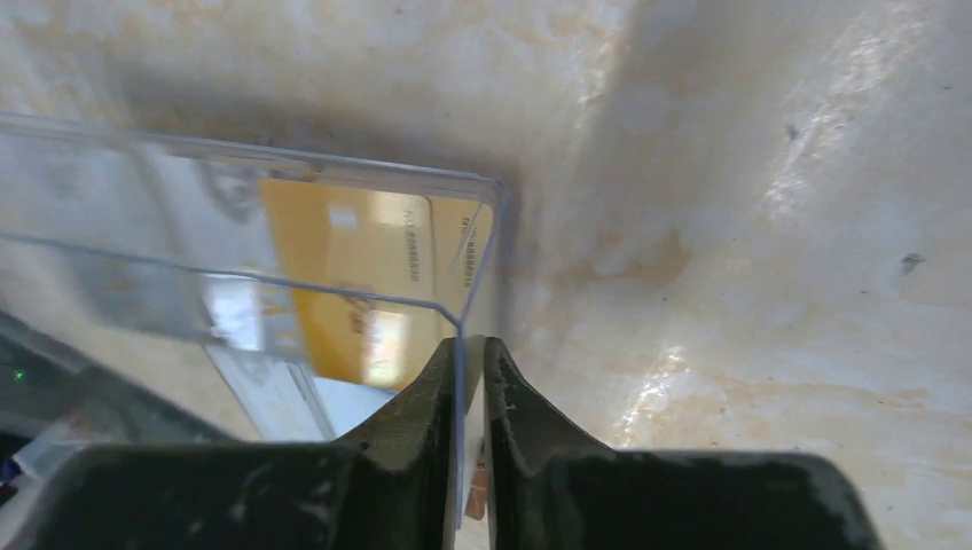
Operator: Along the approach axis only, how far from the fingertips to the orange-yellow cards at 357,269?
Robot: 1.5 inches.
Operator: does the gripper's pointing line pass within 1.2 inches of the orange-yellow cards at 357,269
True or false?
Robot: False.
